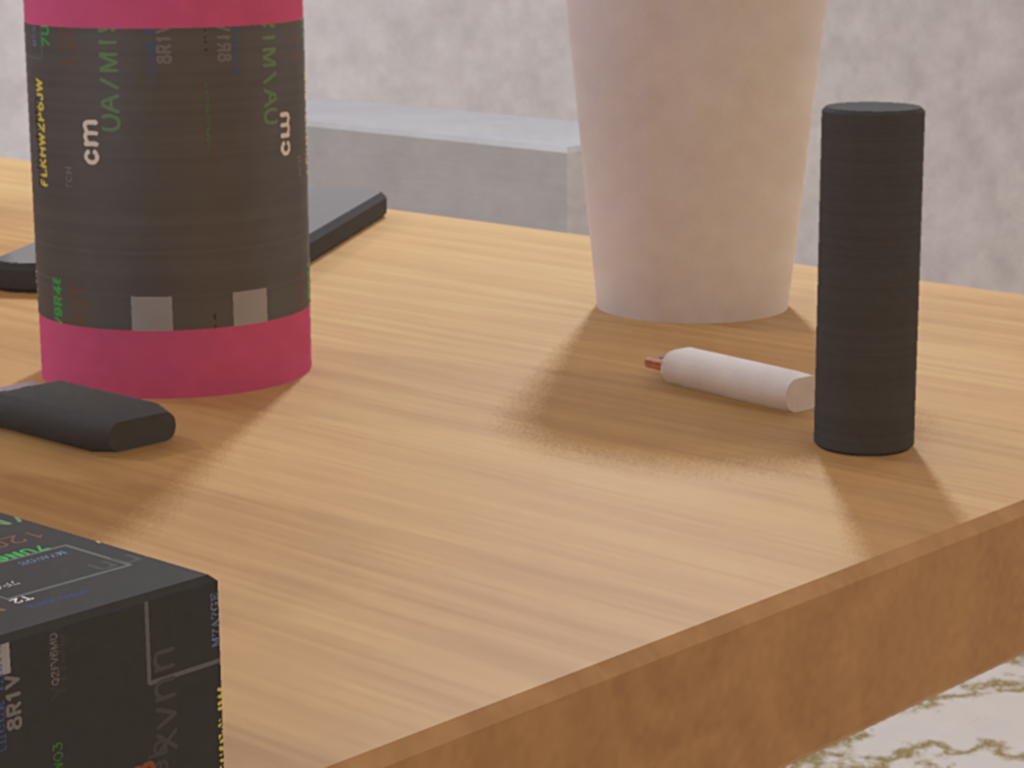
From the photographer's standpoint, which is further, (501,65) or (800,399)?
(501,65)

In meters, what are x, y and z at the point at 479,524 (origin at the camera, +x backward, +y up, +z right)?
(-0.408, -0.025, -0.006)

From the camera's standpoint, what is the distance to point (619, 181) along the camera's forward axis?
58.2cm

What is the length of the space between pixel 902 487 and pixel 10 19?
9.096ft

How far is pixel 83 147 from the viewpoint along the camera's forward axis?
0.497 meters

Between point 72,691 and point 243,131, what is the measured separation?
0.250m

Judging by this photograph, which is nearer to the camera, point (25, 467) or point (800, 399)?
point (25, 467)

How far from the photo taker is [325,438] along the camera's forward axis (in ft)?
1.541

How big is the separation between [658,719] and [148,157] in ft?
0.663

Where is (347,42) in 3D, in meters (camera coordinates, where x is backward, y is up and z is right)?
(-3.260, 0.476, -0.230)

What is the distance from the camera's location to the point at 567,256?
2.249 feet

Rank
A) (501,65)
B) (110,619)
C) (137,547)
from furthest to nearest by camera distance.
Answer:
(501,65)
(137,547)
(110,619)

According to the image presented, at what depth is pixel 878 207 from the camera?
44.2cm

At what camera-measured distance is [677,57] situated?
564 millimetres

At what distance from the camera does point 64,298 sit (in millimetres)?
508

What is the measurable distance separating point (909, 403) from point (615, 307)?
0.152 meters

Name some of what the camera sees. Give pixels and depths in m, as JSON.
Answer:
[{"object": "cylinder", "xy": [868, 277], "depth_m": 0.445}]

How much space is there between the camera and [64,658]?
0.867 ft
